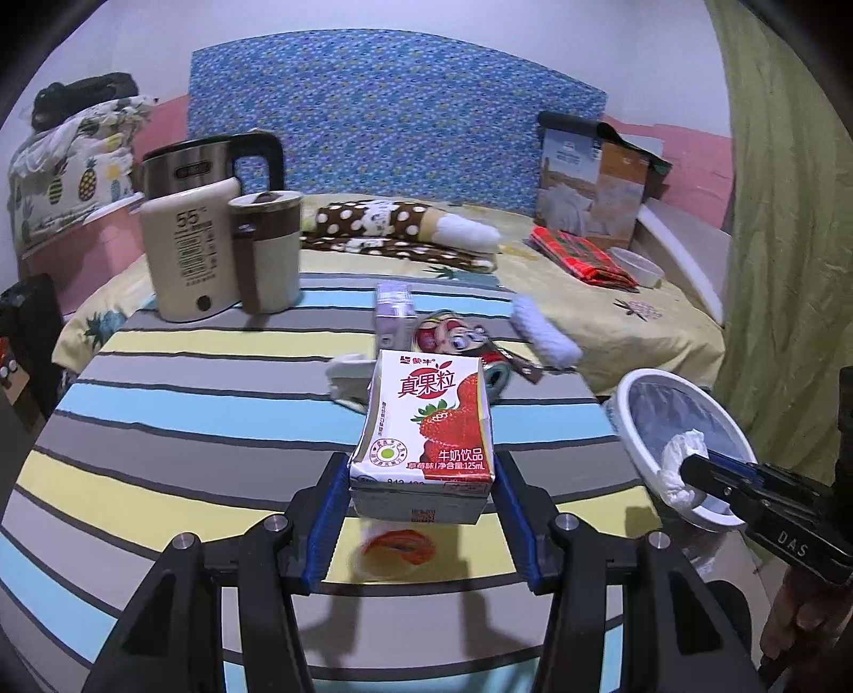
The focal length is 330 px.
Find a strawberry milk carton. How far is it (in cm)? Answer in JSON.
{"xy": [427, 427], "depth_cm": 11.9}
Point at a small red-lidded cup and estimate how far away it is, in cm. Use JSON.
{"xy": [397, 544], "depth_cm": 14.5}
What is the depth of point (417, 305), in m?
0.41
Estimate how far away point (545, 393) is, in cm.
30.5
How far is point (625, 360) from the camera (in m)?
0.67
